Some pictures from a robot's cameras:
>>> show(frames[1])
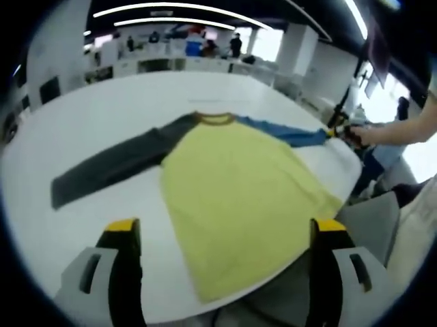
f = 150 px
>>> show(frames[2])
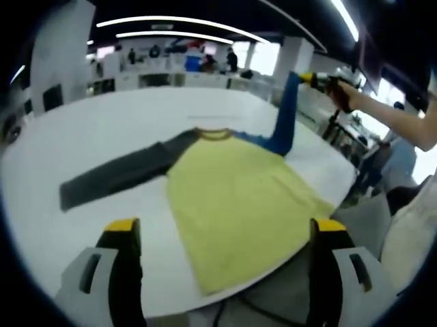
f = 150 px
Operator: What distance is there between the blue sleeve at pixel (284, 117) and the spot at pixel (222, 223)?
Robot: 38.2 cm
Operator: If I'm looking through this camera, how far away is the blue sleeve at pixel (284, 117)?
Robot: 44.1 cm
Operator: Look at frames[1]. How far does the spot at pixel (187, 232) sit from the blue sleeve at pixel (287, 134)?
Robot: 43.0 cm
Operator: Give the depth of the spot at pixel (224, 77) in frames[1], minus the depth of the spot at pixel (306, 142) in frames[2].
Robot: 30.8 cm
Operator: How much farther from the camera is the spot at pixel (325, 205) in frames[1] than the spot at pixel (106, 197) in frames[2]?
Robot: 5.5 cm
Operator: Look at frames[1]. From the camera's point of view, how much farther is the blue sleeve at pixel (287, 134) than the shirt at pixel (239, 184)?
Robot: 18.6 cm
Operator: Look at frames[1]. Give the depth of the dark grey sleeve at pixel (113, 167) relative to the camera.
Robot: 23.1 cm
